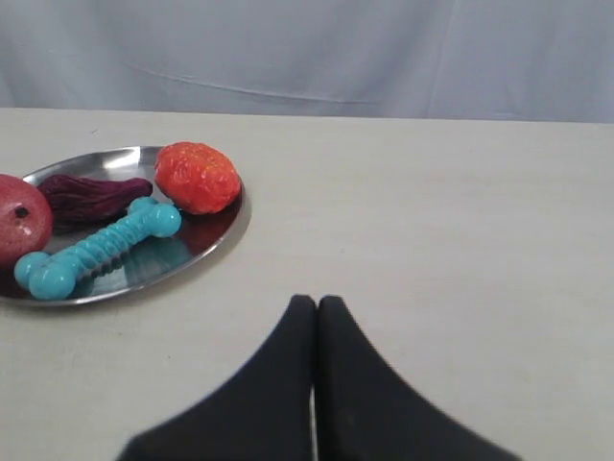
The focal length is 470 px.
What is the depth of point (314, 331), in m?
0.098
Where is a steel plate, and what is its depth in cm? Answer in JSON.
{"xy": [206, 241], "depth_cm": 43.8}
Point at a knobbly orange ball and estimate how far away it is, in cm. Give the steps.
Pixel: (196, 177)
Endpoints: (167, 146), (226, 206)
Apparent size = √((226 - 167)² + (206 - 146)²) = 84 px
True size ≈ 8.4 cm
Depth = focal length · true size / apparent size = 470 · 8.4 / 84 = 47.0 cm
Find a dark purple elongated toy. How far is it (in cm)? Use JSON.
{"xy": [91, 192], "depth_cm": 46.1}
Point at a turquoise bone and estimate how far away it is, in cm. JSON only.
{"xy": [98, 247], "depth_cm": 40.7}
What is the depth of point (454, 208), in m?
0.493
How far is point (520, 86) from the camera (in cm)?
105.5
